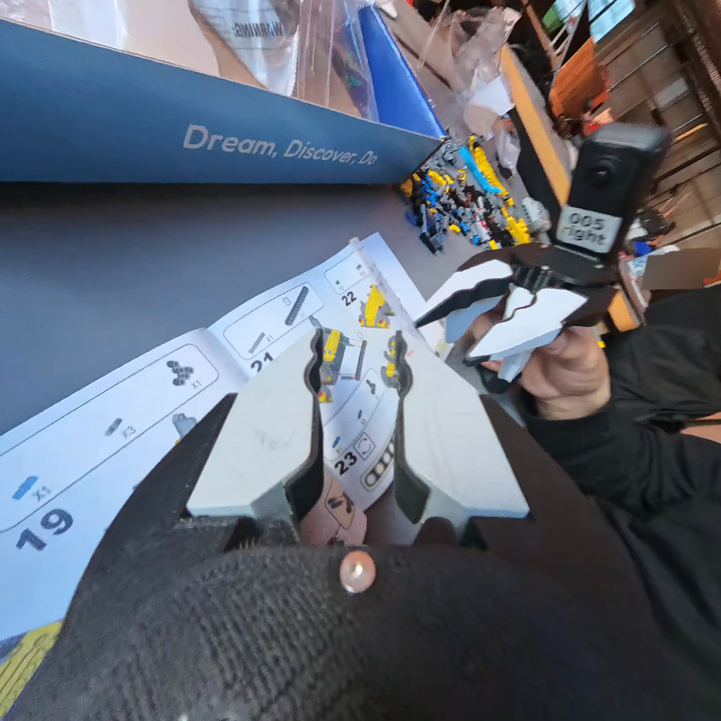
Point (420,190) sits 336 mm from the camera.
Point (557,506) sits 63 mm from the camera.
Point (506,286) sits 225 mm from the camera.
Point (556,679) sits 40 mm from the camera.
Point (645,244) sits 1068 mm from the camera.
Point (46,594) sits 90 mm from the camera.
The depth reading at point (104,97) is 97 mm.
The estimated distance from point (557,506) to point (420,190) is 351 mm.
